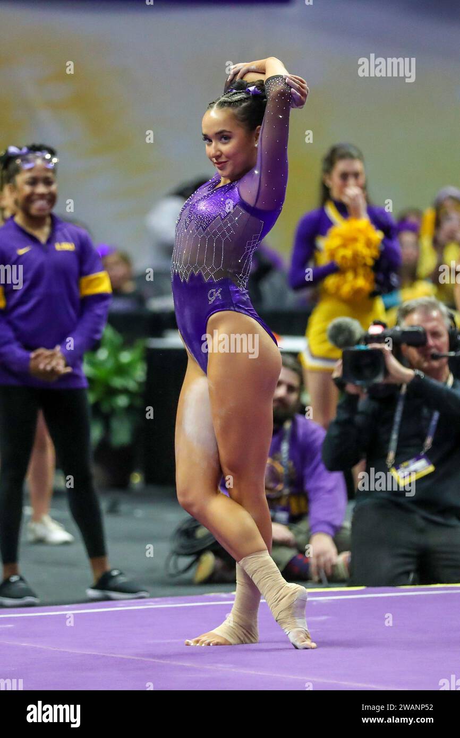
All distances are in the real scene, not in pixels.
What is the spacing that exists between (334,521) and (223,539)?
12.7 ft

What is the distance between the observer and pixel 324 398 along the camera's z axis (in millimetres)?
11625

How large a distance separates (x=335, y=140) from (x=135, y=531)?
1143cm

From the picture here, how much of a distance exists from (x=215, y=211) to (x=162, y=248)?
50.5ft

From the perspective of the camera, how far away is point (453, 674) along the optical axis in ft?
16.5

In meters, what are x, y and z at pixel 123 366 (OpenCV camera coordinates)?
(-0.70, -0.02, 15.95)

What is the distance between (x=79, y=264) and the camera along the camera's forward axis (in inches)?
375

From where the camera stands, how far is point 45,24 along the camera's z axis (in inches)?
915

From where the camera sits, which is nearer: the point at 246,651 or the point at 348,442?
the point at 246,651

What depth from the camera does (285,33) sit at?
23.9 metres

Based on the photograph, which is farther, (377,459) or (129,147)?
(129,147)

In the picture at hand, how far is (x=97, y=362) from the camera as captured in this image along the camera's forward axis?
15969mm

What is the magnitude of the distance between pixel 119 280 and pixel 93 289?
9576 mm

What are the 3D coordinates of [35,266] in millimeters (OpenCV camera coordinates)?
(-739, -391, 9219)

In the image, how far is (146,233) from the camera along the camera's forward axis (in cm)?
2366

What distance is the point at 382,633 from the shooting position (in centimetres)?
629

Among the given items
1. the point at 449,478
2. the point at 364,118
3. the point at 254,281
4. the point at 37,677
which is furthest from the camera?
the point at 364,118

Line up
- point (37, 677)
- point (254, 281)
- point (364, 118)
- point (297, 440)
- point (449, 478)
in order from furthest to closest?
1. point (364, 118)
2. point (254, 281)
3. point (297, 440)
4. point (449, 478)
5. point (37, 677)

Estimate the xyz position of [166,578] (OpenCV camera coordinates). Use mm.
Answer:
(-270, 894, 10297)

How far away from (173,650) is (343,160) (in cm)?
607

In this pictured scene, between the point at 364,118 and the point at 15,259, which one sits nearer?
the point at 15,259

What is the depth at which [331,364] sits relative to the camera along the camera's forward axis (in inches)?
454

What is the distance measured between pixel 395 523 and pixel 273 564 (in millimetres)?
2521
